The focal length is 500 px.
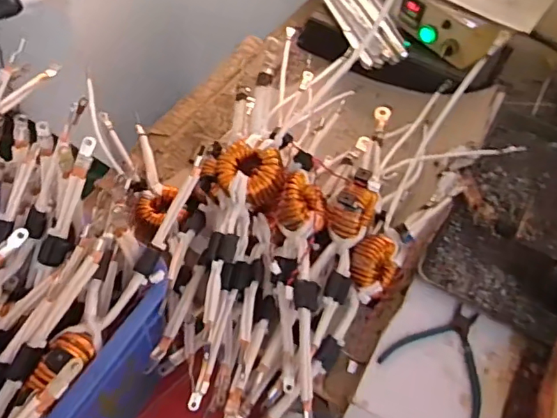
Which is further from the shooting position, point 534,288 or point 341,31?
point 341,31

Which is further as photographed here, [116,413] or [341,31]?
[341,31]

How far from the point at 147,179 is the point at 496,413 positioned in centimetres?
55.7

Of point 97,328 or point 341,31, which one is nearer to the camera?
point 97,328

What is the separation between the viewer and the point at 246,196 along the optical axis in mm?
565

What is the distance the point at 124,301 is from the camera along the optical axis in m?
0.505

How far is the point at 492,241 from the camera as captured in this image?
2.344 feet

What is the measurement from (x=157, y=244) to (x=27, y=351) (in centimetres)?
15.3

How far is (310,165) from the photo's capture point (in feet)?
2.068

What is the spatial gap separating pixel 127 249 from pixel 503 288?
0.496m

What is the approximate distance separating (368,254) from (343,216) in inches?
2.25

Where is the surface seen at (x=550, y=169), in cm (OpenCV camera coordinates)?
(45.6, -6.6, 83.2)

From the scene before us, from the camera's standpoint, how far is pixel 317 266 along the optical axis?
2.026ft

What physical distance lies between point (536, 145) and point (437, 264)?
12.72 inches

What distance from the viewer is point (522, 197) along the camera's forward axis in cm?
76.9

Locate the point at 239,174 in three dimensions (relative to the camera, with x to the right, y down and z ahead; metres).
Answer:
(-0.044, -0.040, 0.567)

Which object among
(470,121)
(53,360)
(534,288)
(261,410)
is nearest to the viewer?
(53,360)

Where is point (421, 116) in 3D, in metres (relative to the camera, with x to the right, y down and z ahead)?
(0.237, -0.153, 0.822)

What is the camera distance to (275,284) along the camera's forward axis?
1.912 ft

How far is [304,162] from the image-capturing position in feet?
2.085

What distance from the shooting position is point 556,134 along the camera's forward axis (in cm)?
84.8

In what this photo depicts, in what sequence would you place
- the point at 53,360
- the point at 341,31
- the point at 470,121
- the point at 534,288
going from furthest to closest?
the point at 341,31 > the point at 470,121 > the point at 534,288 > the point at 53,360

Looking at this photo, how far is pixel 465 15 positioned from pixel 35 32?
977 millimetres
